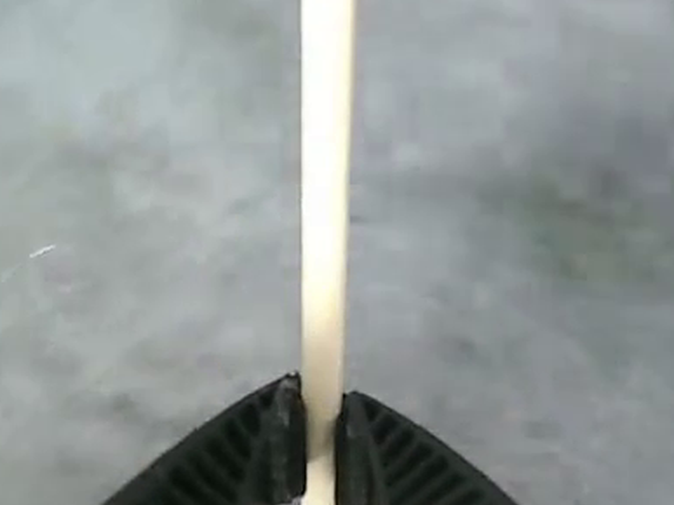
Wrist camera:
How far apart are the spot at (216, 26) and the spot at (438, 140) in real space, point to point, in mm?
57 mm or so.

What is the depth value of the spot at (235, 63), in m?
That's 0.184 m.

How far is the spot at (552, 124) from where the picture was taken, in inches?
It's 7.3 in away.

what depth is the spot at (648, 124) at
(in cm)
It's roughly 18.4 cm from the lens.

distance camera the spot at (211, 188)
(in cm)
Maybe 19.0 cm.

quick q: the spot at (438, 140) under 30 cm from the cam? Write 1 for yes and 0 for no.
1

